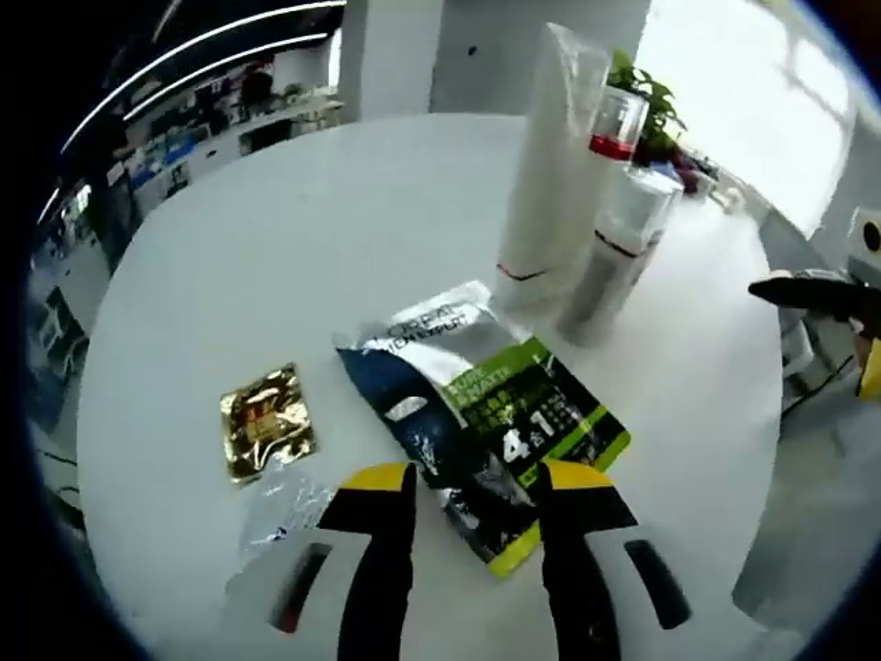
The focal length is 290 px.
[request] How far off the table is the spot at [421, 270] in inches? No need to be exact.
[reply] 0 inches.
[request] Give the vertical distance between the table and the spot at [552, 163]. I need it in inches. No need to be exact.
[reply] 4 inches.
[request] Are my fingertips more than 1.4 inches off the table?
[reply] No.
